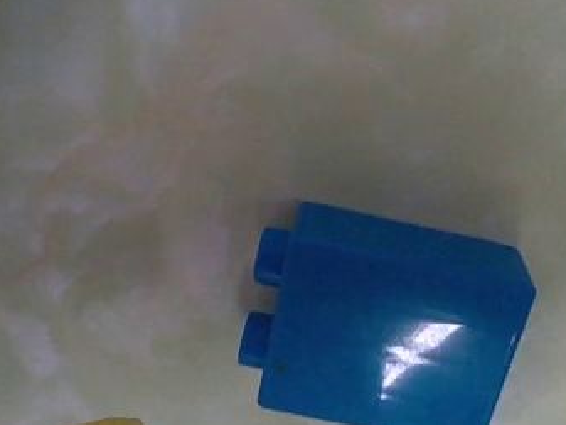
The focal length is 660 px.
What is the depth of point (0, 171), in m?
0.111
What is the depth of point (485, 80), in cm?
10.3
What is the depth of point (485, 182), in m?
0.109
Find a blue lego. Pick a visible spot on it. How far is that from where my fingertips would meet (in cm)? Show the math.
Where the fingertips would meet: at (376, 410), depth ≈ 9.5 cm
Blue lego: at (393, 331), depth ≈ 10.3 cm
Ahead = object depth − fingertip depth = 10.3 − 9.5 = 0.8 cm
Right of the fingertips ≈ 0.3 cm
Down from the fingertips ≈ -1.0 cm
Total distance = √(ahead² + right² + down²) = √(0.8² + 0.3² + (-1.0)²) = 1.3 cm
